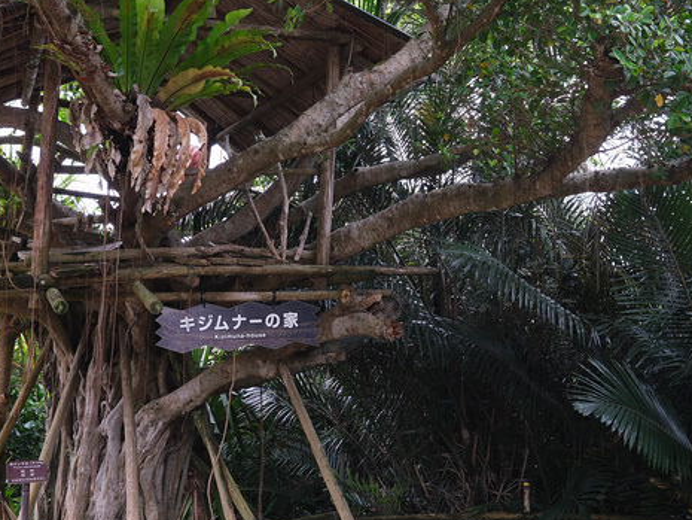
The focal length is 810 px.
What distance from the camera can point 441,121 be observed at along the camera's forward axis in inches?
266

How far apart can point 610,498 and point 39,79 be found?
18.9 feet

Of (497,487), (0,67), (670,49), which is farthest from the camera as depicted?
(497,487)

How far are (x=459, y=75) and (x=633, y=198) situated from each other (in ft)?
5.44

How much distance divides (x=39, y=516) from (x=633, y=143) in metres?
6.11

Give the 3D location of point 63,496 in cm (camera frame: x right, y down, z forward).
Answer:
(-247, 206, 716)

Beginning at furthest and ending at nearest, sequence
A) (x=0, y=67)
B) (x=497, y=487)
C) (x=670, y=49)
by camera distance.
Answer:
(x=497, y=487) > (x=0, y=67) > (x=670, y=49)

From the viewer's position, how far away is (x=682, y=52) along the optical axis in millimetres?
4558

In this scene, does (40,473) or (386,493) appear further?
(386,493)

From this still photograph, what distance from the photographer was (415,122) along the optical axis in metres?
8.00

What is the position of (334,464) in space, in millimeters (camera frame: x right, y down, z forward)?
(-128, 2109, 8579)

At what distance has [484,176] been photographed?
7050 mm

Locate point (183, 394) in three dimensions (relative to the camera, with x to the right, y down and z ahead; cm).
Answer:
(-132, 108, 664)

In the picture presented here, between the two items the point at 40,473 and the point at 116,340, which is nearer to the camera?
the point at 40,473

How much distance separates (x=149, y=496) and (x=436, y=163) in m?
3.62

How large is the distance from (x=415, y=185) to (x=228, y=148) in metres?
1.89

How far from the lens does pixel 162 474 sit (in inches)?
269

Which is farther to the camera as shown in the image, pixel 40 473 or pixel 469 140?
pixel 469 140

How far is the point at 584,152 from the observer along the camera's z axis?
5.45 metres

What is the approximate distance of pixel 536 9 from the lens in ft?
18.3

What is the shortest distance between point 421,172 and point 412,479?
3.06m

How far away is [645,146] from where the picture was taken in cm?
630

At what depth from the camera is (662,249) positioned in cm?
610
